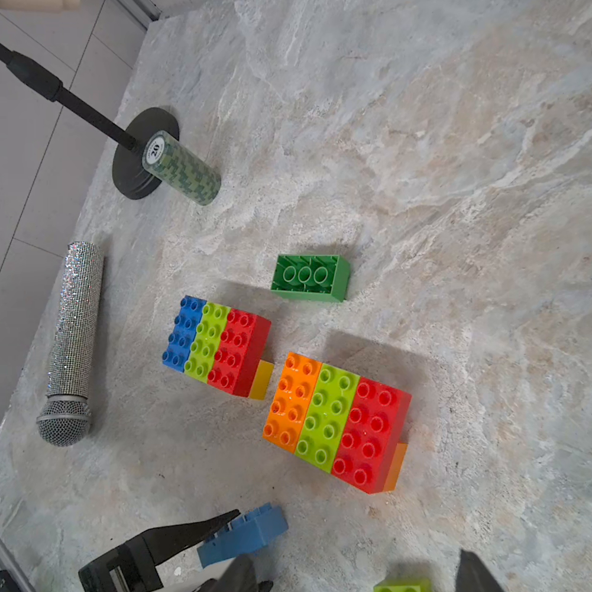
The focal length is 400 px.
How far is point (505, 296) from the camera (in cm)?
27.8
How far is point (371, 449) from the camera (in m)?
0.259
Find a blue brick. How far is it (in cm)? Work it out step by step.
Position in the image: (246, 535)
Opposite edges: (199, 557), (283, 516)
Size in pixels = √((283 − 199)² + (557 − 516)²) = 93 px
Real size ≈ 7.6 cm
Depth = focal length × real size / size in pixels = 400 × 7.6 / 93 = 32.7 cm
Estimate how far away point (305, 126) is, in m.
0.416
